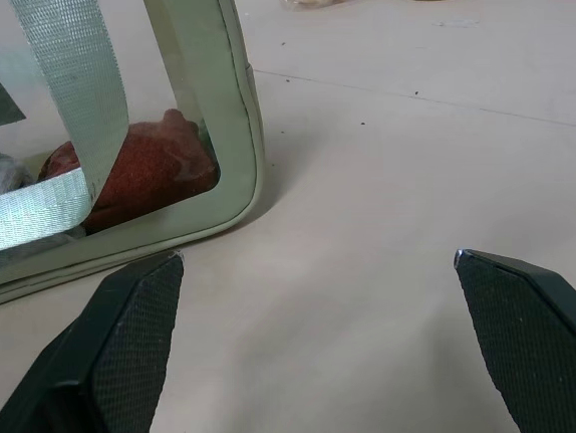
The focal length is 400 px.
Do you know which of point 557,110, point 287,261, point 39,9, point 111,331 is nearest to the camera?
point 111,331

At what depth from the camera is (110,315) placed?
65 mm

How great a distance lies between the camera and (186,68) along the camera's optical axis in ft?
0.507

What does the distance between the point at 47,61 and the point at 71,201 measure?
0.180ft

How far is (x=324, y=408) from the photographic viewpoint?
0.125 metres

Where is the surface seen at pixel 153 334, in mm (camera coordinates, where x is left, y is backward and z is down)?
(27, -77, 23)

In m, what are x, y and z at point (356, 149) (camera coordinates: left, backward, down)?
(-0.039, -0.228, -0.038)

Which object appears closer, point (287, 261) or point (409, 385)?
point (409, 385)

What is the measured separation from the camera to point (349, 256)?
0.171m

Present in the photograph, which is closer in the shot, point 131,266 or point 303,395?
point 131,266

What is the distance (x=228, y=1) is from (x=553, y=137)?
18.1 centimetres

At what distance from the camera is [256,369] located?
5.44 inches

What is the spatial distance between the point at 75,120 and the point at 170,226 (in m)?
0.065

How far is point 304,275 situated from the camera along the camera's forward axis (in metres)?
0.168

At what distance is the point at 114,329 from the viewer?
2.47 inches

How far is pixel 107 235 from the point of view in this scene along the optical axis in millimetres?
180

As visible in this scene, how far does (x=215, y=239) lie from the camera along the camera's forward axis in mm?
194

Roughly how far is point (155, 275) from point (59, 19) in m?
0.098

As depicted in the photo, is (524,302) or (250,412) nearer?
(524,302)

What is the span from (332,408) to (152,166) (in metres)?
0.124

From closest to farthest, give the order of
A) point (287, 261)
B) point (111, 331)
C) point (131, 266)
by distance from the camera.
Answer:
point (111, 331), point (131, 266), point (287, 261)

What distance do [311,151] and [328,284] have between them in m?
0.097

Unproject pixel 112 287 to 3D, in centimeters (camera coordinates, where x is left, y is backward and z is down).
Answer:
(3.3, -7.3, 1.3)
